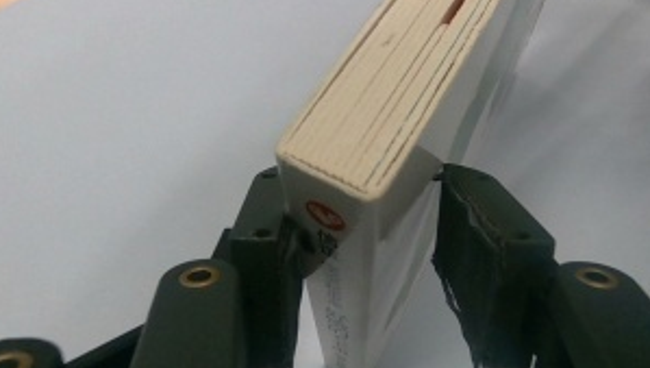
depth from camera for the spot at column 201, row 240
202 mm

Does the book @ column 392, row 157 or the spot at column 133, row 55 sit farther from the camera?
the spot at column 133, row 55

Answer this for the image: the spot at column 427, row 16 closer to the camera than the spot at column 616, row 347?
no

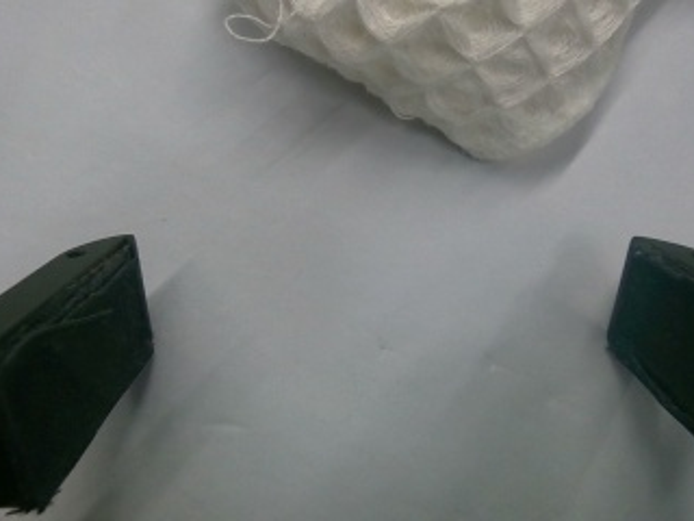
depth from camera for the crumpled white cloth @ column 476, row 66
92 mm

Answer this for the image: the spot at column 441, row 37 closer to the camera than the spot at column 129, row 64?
yes

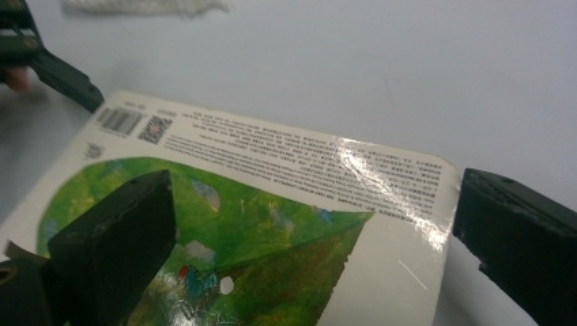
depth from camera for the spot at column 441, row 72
157 mm

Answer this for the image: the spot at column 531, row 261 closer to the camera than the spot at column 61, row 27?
yes

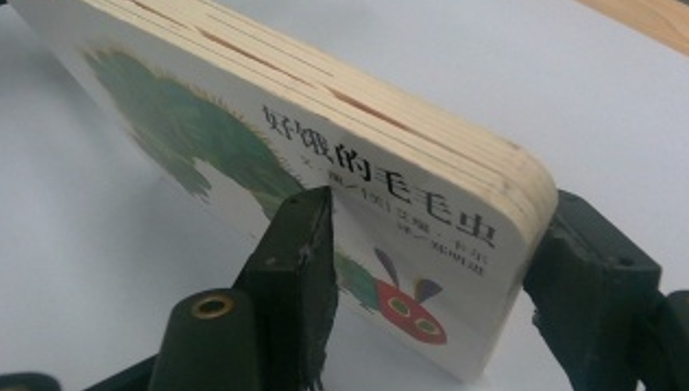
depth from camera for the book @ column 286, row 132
90 mm

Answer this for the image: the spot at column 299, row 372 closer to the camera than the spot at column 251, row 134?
yes

